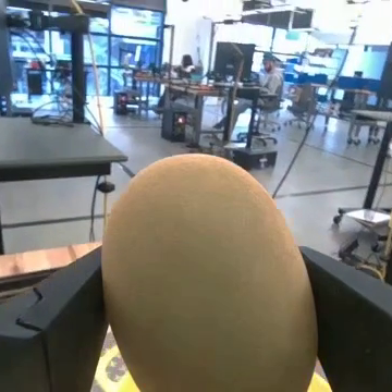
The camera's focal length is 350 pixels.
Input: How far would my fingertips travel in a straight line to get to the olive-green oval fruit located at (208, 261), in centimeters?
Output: 2.9 cm
